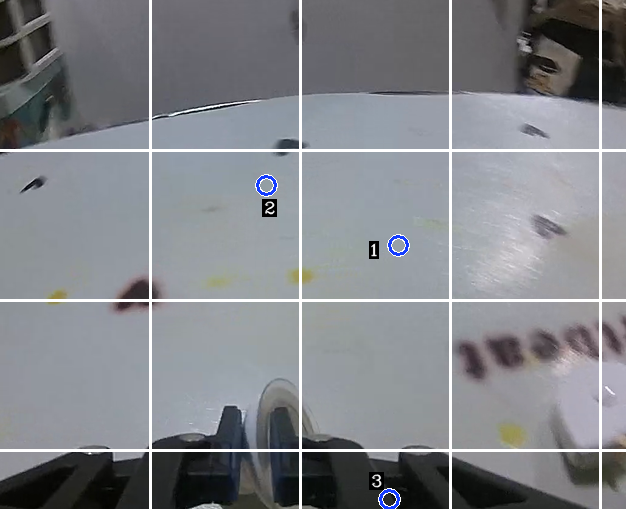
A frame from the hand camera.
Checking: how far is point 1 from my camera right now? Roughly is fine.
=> I'd estimate 12 inches.
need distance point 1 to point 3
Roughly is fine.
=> roughly 9 inches
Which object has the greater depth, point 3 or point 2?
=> Point 2 is the more distant one.
